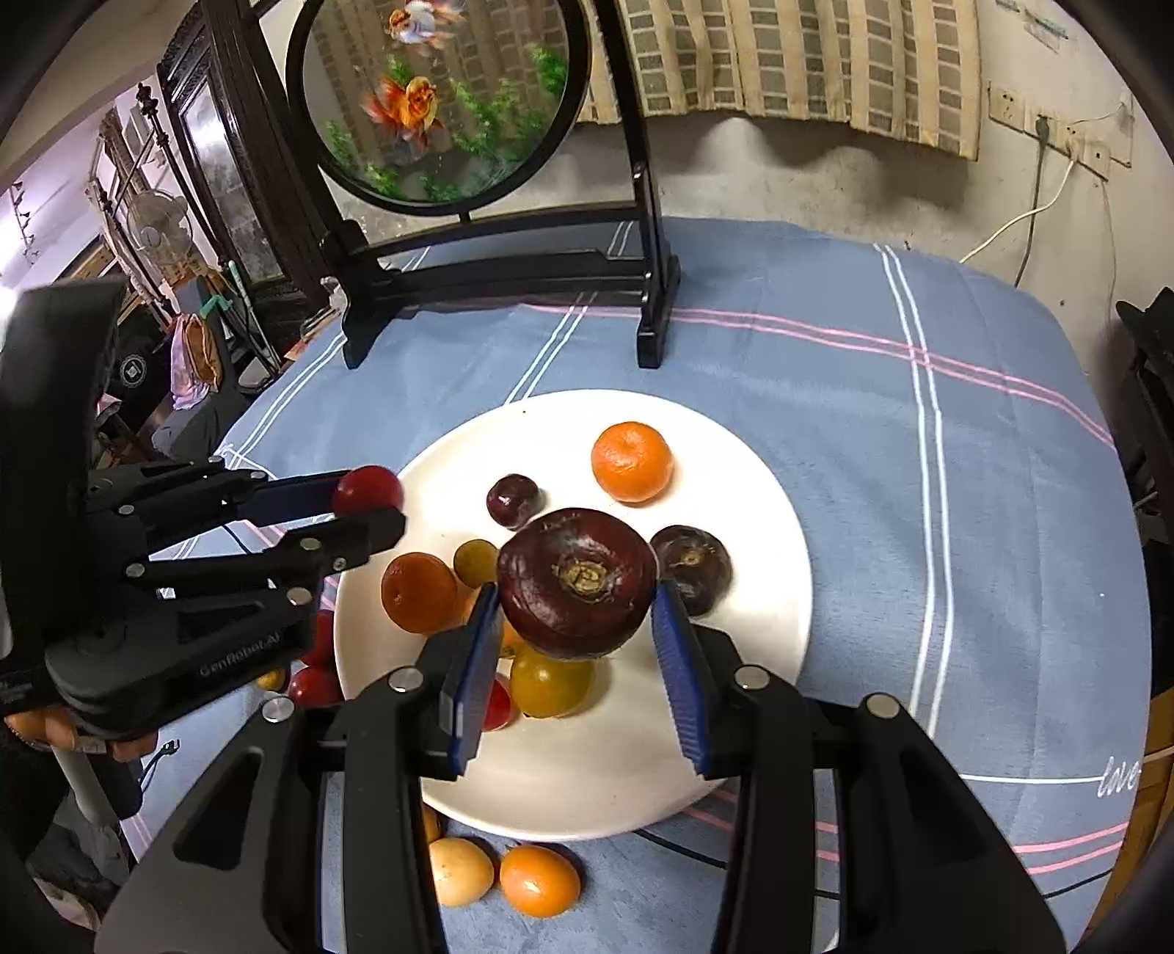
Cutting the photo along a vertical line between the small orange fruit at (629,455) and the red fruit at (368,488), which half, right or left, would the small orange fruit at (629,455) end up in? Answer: right
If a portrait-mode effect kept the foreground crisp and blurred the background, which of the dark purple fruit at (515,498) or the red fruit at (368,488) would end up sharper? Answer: the red fruit
